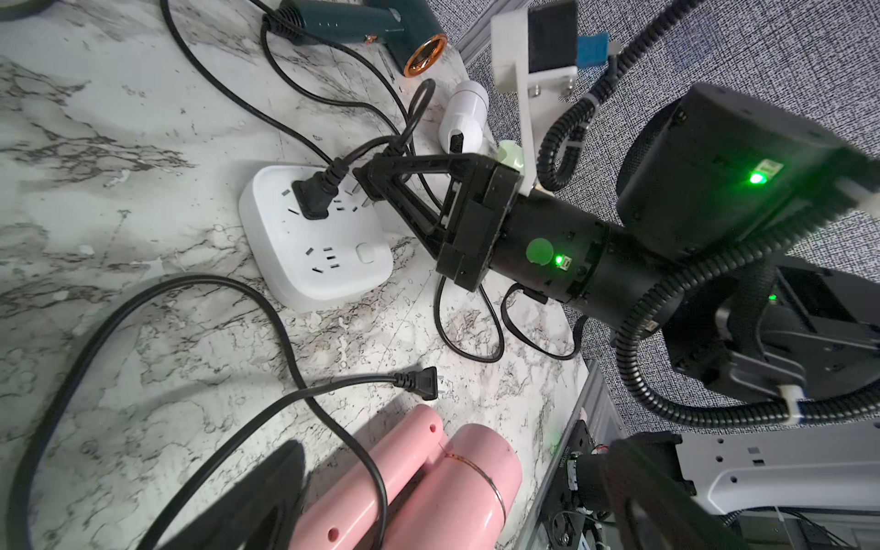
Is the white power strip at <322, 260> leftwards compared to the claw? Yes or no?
yes
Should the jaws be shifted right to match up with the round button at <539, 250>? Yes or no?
yes
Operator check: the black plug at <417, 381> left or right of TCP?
left
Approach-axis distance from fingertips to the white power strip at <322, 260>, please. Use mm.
136 millimeters
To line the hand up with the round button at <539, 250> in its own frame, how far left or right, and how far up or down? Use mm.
right 49 millimeters, then up 25 millimeters
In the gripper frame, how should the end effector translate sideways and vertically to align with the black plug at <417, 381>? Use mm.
left 27 millimeters, then down 103 millimeters
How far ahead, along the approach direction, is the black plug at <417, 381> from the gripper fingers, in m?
0.136 meters
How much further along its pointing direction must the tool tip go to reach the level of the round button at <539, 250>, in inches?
3.7 inches
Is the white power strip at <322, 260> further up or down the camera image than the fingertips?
up
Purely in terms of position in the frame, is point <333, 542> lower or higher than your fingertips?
lower
